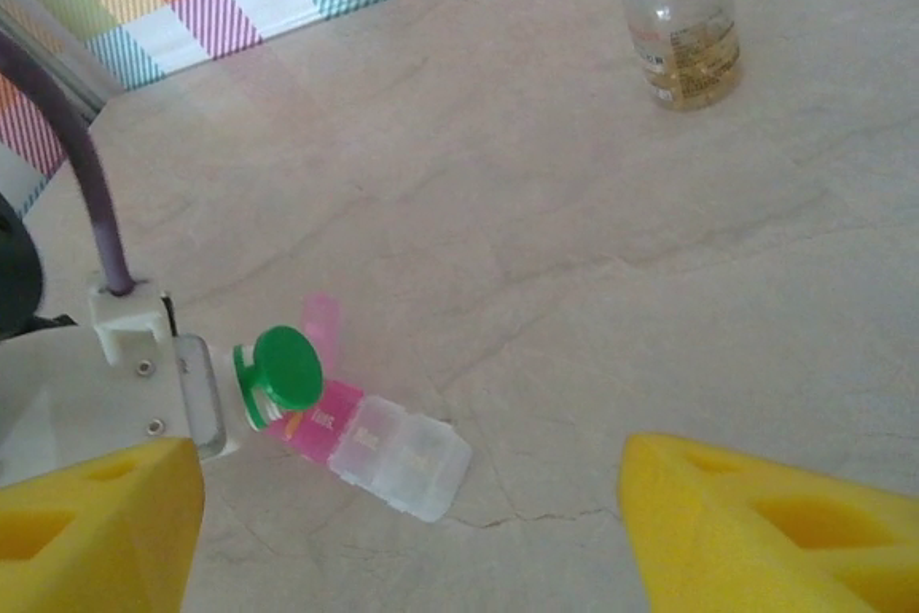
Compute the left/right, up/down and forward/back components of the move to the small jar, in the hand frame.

0.135 meters to the right / 0.036 meters up / 0.254 meters forward.

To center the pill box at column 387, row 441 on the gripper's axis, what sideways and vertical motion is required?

0.009 meters to the left / 0.139 meters down.

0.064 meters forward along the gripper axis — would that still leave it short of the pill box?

Yes.

